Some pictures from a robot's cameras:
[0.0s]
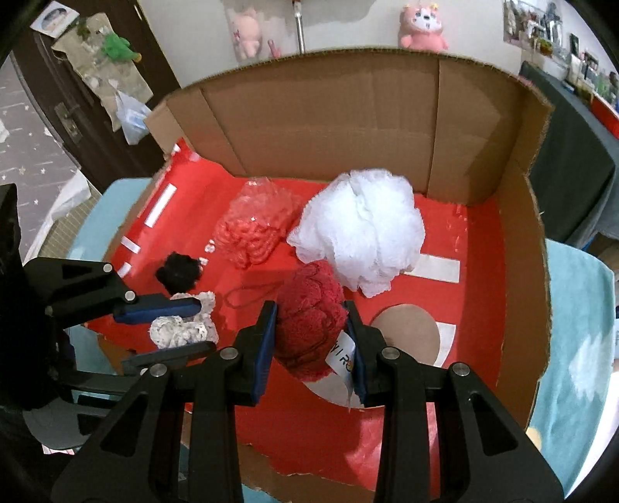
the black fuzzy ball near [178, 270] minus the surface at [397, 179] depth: 5 centimetres
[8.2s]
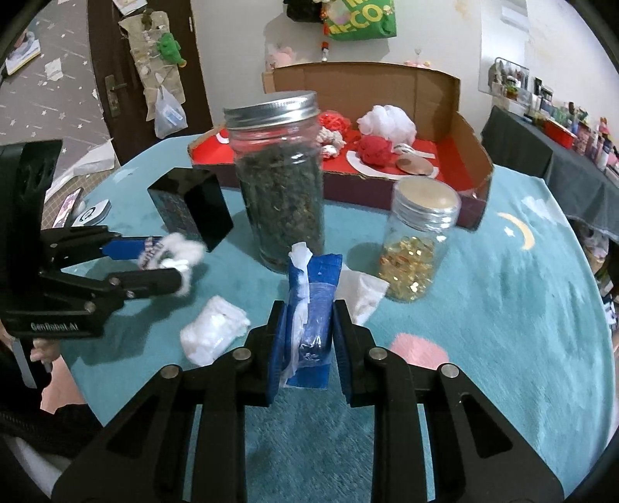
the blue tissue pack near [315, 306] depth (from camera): 11 centimetres
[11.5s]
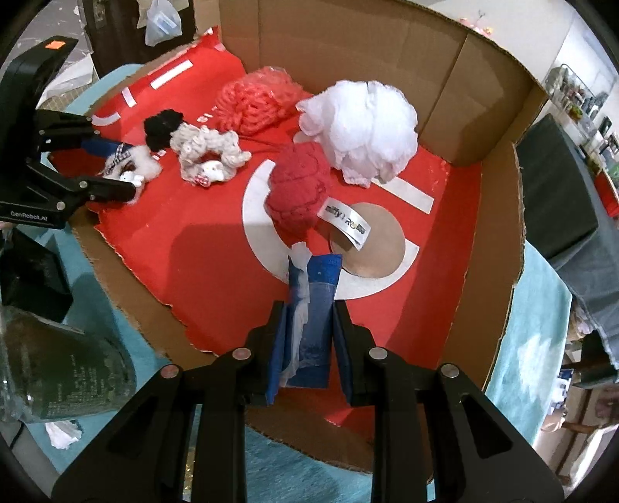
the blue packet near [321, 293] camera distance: 12 centimetres
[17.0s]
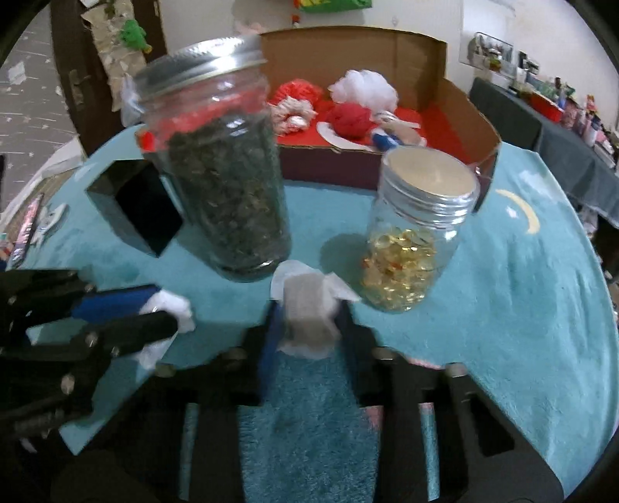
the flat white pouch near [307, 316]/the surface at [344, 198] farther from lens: the surface at [344, 198]
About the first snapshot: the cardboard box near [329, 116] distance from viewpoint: 18 centimetres
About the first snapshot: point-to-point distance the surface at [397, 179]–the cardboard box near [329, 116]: 8 centimetres
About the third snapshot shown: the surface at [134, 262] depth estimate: 13 centimetres
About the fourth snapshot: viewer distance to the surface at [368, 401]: 7 centimetres
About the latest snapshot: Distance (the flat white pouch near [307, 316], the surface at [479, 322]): 10 centimetres
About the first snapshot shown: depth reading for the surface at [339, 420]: 13 centimetres
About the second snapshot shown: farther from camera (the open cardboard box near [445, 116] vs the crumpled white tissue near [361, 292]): the open cardboard box
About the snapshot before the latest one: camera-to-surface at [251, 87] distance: 15 centimetres
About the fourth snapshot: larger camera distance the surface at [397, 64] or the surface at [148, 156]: the surface at [397, 64]
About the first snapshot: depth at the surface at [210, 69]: 100 centimetres
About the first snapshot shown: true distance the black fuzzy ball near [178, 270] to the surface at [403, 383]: 20 centimetres
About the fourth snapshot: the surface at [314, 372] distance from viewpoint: 11 centimetres
